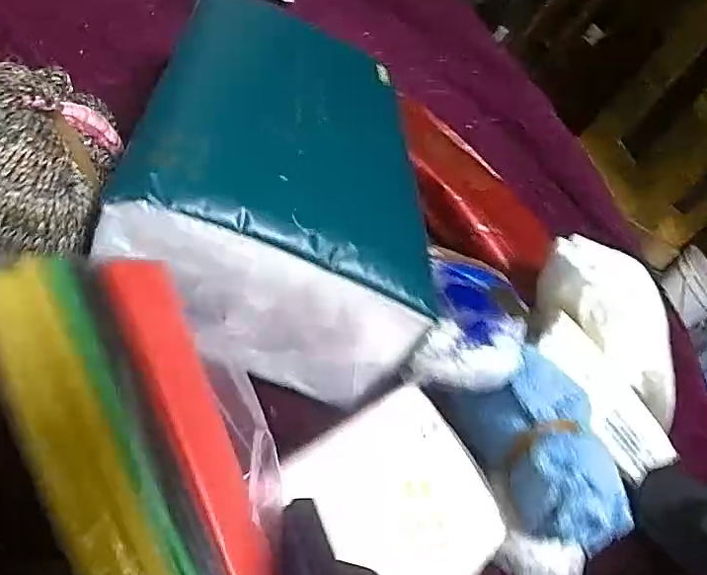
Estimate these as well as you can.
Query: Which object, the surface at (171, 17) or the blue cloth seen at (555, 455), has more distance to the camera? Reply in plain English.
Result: I'd go with the surface at (171, 17).
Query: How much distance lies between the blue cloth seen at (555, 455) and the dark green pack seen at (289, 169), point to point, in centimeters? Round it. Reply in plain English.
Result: Looks like 11cm.
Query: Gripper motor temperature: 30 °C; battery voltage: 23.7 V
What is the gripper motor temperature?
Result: The gripper motor temperature is 30 °C.
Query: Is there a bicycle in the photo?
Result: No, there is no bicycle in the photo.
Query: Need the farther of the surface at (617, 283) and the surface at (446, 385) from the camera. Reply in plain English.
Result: The surface at (617, 283) is the more distant one.
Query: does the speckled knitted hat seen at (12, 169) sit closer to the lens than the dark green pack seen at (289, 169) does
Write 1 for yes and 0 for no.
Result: 1
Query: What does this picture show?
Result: It shows a cluttered mix of packs, boxes, cloth and other items lying on a dark purple surface.
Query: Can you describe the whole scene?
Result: A teal-green and white pack sits among many objects on a dark purple cloth, with a speckled knitted item to its left and a shiny red item behind it. Blurry yellow, green, black and red strips fill the lower left, while a light blue bundle and several white items lie to the right. The background at the upper right is dark with some yellowish-brown areas.
